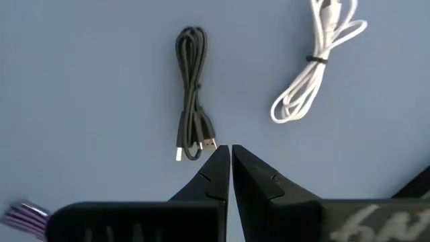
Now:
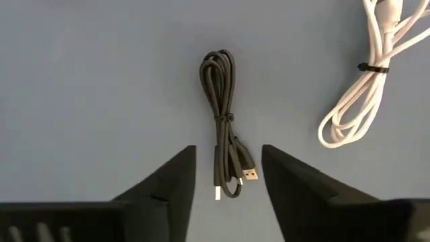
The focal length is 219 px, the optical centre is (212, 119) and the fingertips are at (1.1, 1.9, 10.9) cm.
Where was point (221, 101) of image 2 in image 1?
[192, 71]
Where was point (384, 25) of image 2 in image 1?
[325, 25]
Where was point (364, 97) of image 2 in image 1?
[308, 82]
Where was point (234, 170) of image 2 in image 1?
[196, 135]
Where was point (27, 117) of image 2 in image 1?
out of view
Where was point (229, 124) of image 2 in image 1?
[196, 93]
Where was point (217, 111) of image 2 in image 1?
[187, 80]
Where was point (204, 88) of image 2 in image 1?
[178, 57]
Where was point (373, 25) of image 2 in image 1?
[317, 23]
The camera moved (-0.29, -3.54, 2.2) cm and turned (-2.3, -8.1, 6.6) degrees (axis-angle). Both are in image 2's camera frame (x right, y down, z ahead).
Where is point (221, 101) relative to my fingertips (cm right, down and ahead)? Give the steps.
Match in image 1: (192, 71)
Lens distortion: small
Corrected for the turn = (192, 71) rotated by (2.3, 8.1, -6.6) degrees = (217, 63)
Disparity in y = 63 - 101 = -38 px
Pixels from centre = 63 - 119 = -56 px
Depth = (focal length × move down - pixels from centre × move ahead) / disparity = (219 × (-3.54) - (-56) × 2.2) / (-38) = (-775.26 - (-123.2)) / (-38) = -652.06 / (-38) = 17.2 cm
Right of the camera = (x - centre x) × depth / focal length = (221 - 212) × 17.2 / 219 = 0.7 cm
Down from the camera = (y - centre y) × depth / focal length = (101 - 119) × 17.2 / 219 = -1.4 cm
From the fingertips = (right, down, depth) - fingertips = (0.7, -1.4, 17.2) - (1.1, 1.9, 10.9) = (-0.4, -3.3, 6.3) cm
Between the fingers? no
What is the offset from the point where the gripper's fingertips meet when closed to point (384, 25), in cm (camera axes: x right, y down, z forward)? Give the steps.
Match in image 1: (325, 25)
Lens distortion: small
Corrected for the turn = (325, 25) rotated by (2.3, 8.1, -6.6) degrees = (357, -10)
Disparity in y = -10 - 25 = -35 px
Pixels from centre = -10 - 119 = -129 px
Depth = (focal length × move down - pixels from centre × move ahead) / disparity = (219 × (-3.54) - (-129) × 2.2) / (-35) = (-775.26 - (-283.8)) / (-35) = -491.46 / (-35) = 14.0 cm
Right of the camera ≈ 11.2 cm
Down from the camera ≈ -6.1 cm
From the fingertips = (right, down, depth) - fingertips = (11.2, -6.1, 14.0) - (1.1, 1.9, 10.9) = (10.1, -8.0, 3.1) cm
Between the fingers? no
